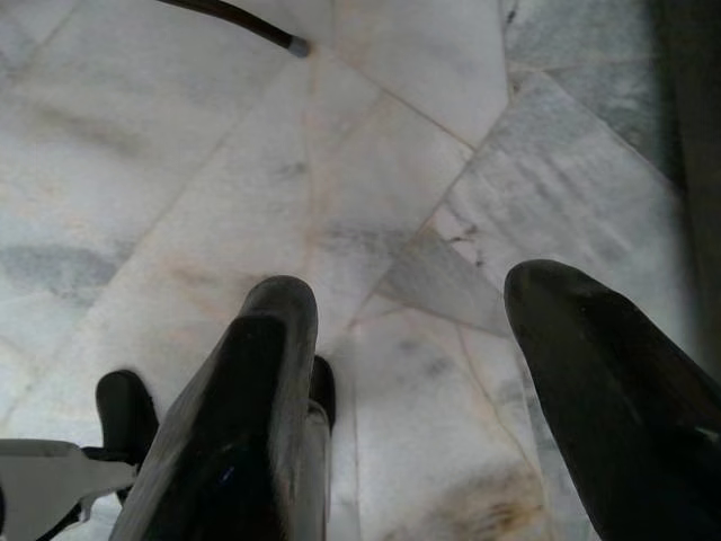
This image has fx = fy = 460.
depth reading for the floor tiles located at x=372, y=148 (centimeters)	66.6
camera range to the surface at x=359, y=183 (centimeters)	66.1
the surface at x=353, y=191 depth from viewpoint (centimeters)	66.0
